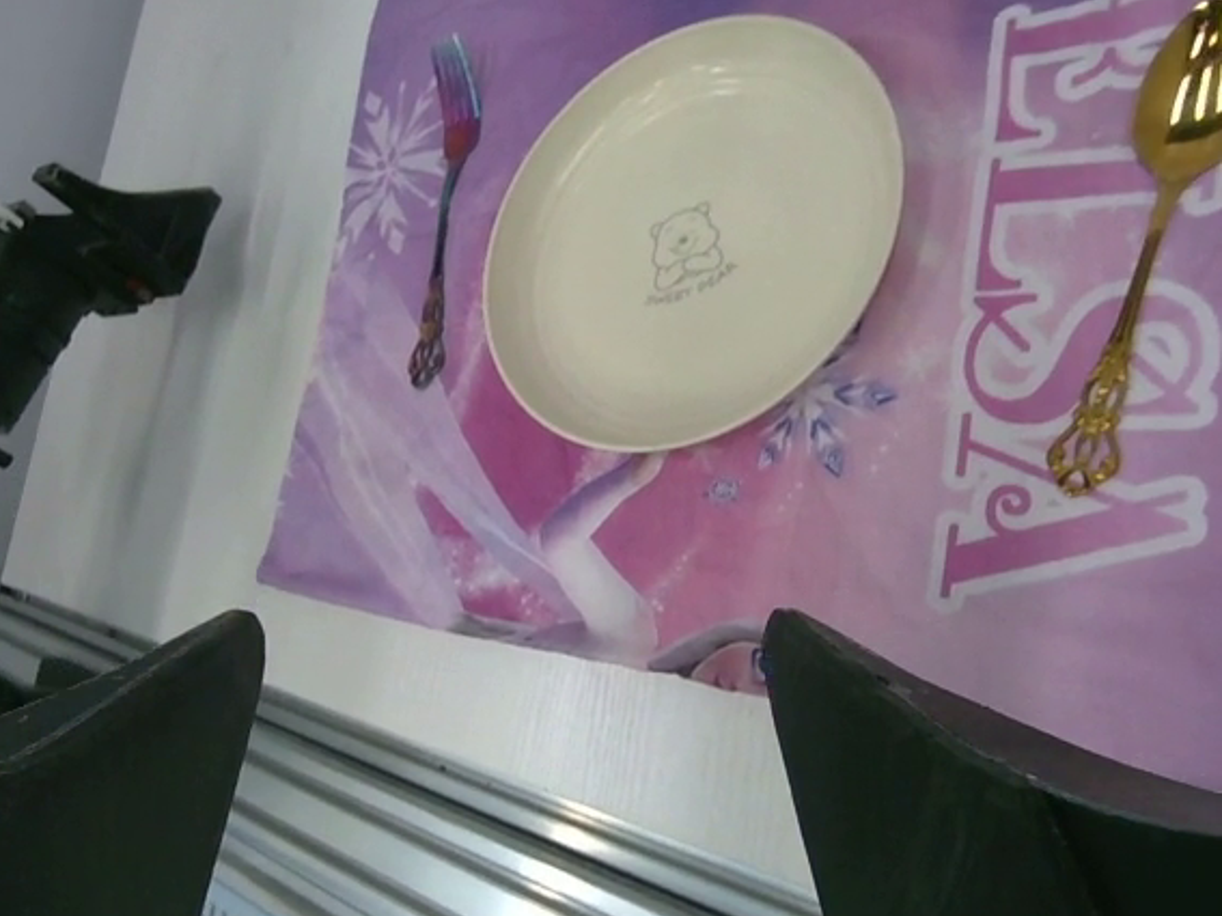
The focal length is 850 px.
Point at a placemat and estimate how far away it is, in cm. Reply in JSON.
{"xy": [889, 505], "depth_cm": 31.8}
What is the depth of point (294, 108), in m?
0.604
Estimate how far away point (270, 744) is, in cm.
49.9
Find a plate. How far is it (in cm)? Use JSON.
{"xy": [692, 240], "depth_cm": 38.4}
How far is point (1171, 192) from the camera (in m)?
0.280
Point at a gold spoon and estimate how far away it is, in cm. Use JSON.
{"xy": [1175, 132], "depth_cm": 27.6}
